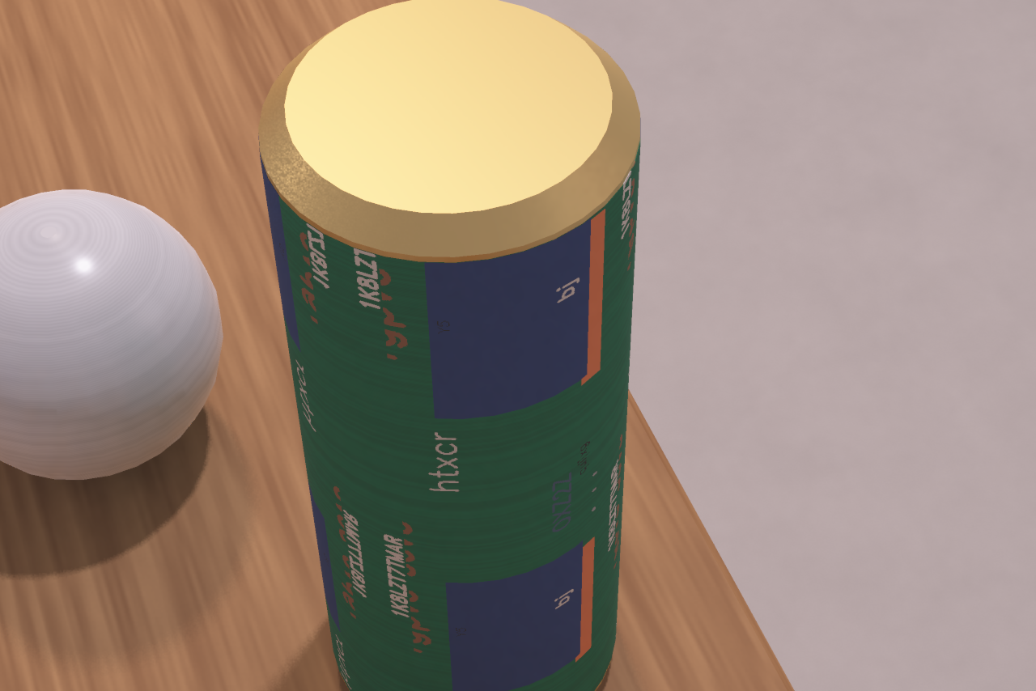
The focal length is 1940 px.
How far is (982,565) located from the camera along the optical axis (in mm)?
1107

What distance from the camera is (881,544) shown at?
1.117 metres

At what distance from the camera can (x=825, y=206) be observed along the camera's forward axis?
130.3cm

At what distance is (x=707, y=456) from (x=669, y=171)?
0.820 feet

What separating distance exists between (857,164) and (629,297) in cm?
107.3

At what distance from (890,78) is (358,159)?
1.180 m

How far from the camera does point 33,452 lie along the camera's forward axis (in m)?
0.363

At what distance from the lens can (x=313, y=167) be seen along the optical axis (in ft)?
0.843

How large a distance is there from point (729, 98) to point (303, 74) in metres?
1.131

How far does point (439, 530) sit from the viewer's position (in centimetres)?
29.6

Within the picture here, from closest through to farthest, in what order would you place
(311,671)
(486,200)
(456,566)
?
(486,200)
(456,566)
(311,671)

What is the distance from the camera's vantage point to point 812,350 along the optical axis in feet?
3.992

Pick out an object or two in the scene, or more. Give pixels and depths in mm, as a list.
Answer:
- can (460, 337): 263 mm

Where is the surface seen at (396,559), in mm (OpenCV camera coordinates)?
(-19, 34, 305)

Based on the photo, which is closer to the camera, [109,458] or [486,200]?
[486,200]

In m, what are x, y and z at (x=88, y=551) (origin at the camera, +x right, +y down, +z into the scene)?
(-0.084, 0.040, 0.380)

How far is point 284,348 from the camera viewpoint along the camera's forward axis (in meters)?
0.415

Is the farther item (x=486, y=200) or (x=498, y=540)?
(x=498, y=540)
